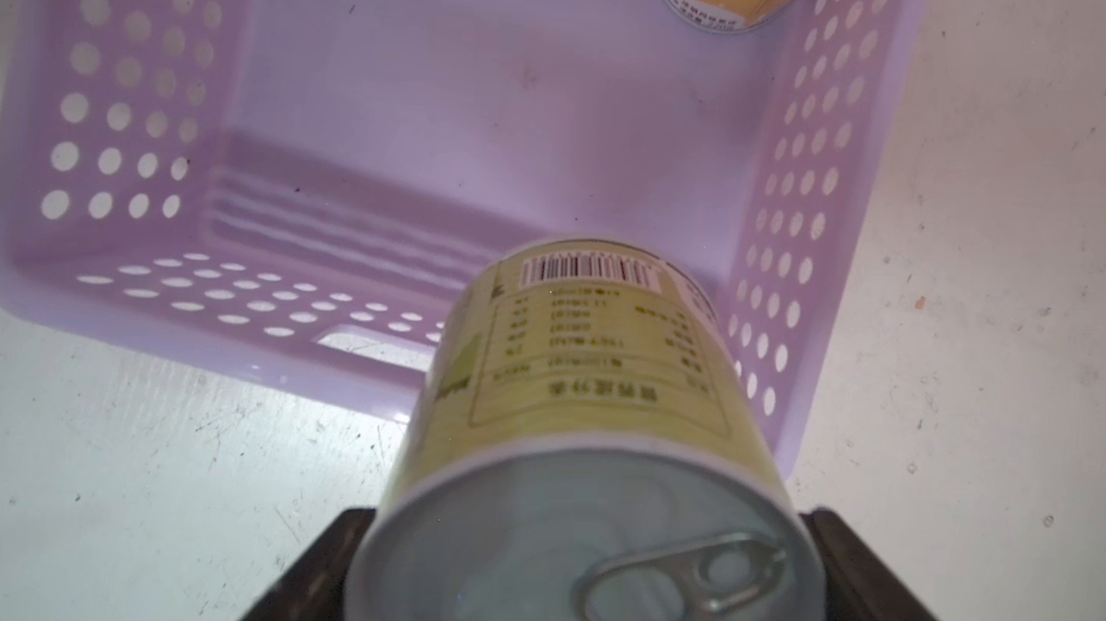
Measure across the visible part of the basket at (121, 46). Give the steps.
Actual span ≈ 25.9 cm
Edge pixels: (24, 11), (888, 126)
Span in the image = sqrt((888 - 24)^2 + (126 - 11)^2) = 872 px
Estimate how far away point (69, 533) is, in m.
0.24
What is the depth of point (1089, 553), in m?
0.27
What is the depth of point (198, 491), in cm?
24.2
